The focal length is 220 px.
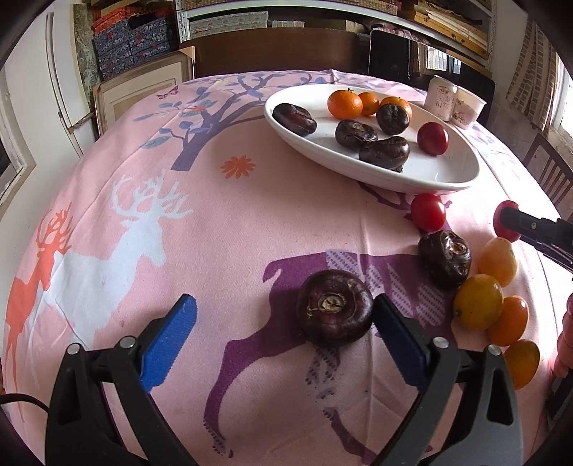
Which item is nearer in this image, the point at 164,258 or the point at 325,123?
the point at 164,258

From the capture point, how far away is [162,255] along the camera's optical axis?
13.8cm

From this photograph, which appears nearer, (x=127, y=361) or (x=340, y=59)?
(x=127, y=361)

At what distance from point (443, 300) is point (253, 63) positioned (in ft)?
3.85

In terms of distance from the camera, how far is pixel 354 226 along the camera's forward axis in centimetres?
15.3

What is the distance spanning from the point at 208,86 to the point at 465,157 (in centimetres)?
47.7

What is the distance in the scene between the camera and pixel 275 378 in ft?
0.31

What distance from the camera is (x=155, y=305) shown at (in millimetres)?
116

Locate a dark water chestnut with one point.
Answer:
[335, 307]

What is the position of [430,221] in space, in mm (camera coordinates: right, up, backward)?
(110, 11, -138)

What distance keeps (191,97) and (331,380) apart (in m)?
0.48

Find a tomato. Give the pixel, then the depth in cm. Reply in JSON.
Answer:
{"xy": [428, 212], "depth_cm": 13.7}

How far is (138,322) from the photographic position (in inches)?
4.23

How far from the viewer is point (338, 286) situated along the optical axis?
0.345 ft

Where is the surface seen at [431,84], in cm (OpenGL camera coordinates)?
(29.5, 30.2, -28.5)

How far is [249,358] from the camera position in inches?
3.98

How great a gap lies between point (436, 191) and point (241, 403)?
0.607 ft

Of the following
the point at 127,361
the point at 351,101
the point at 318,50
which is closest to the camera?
the point at 127,361

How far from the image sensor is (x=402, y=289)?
123 mm
